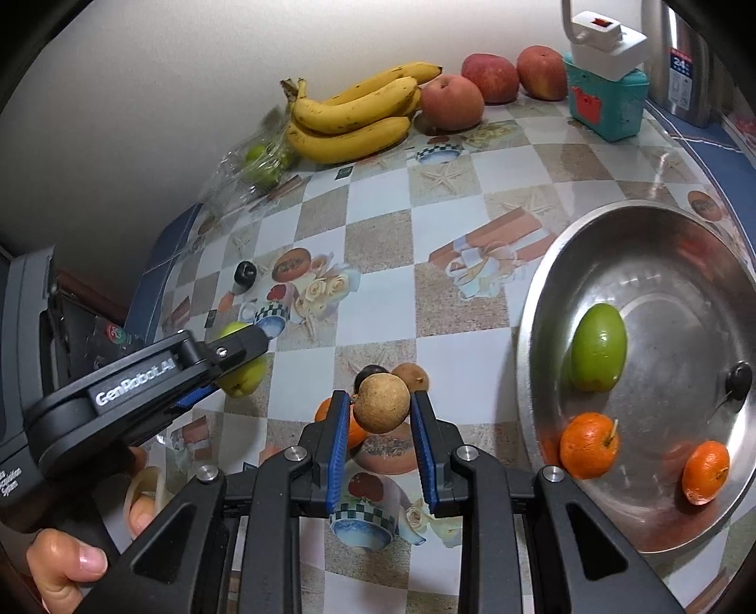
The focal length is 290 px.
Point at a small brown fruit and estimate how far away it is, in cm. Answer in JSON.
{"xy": [382, 405], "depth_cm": 11.6}
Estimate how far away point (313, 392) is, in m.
0.226
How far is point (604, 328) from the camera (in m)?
0.124
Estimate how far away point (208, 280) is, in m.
0.361
